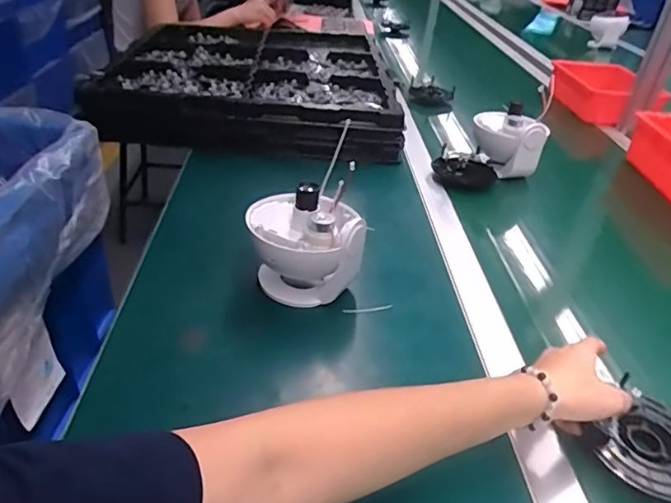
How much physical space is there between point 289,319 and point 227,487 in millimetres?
262

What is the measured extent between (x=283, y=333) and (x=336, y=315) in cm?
5.6

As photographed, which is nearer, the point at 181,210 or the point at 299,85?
the point at 181,210

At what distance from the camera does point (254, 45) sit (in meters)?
1.091

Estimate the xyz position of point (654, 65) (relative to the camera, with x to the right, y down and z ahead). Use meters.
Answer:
(0.595, -0.347, 0.988)

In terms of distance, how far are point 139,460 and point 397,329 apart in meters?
0.336

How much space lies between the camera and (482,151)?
2.856 ft

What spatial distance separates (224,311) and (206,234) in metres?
0.120

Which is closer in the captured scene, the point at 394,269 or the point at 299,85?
the point at 394,269

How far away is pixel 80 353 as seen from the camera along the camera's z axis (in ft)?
2.233

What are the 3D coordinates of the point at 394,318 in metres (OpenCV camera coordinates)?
(0.061, 0.069, 0.547)

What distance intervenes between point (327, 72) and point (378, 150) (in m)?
0.259

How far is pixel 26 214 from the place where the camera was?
1.481ft

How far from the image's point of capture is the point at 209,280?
570mm

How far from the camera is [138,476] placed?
24.2 centimetres

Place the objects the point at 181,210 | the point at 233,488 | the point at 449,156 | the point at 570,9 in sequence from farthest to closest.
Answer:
the point at 570,9
the point at 449,156
the point at 181,210
the point at 233,488

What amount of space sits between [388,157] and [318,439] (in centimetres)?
60.6

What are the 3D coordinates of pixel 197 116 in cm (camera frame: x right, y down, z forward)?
(-20.2, -19.8, 77.6)

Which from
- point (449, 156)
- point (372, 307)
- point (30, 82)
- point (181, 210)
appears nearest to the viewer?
point (372, 307)

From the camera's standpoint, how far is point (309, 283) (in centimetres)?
55.6

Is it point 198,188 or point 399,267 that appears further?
point 198,188

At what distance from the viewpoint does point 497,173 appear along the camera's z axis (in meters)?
0.831

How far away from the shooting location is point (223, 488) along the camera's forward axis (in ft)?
0.930
